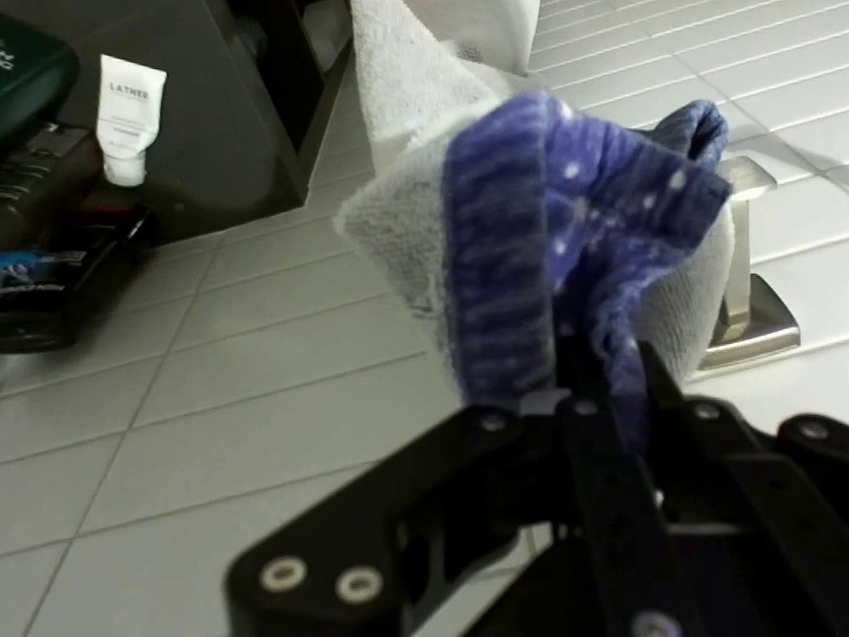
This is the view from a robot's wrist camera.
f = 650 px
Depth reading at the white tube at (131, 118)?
522mm
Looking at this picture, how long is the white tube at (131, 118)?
99mm
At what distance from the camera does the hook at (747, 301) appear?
298mm
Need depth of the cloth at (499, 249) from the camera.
137mm
